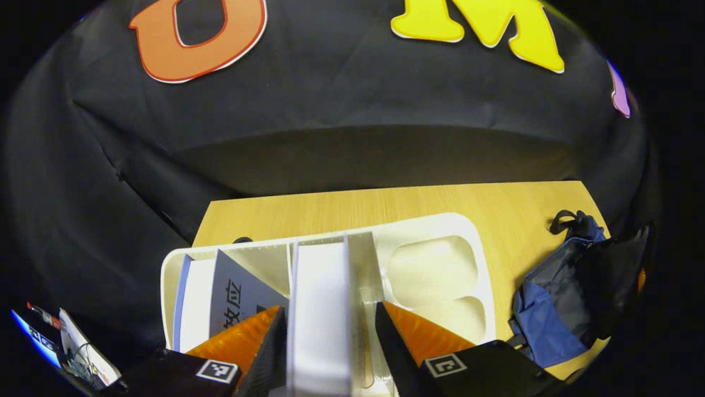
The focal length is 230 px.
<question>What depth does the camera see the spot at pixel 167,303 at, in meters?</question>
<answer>0.171 meters.</answer>
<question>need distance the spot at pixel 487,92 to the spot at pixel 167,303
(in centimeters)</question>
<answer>59.6 centimeters.</answer>
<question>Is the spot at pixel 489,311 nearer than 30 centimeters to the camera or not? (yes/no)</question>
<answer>Yes.</answer>
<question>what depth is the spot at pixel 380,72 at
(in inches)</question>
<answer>12.0 inches.</answer>
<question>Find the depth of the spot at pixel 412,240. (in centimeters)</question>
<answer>20.8 centimeters.</answer>
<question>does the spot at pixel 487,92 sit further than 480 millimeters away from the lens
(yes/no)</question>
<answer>No.</answer>
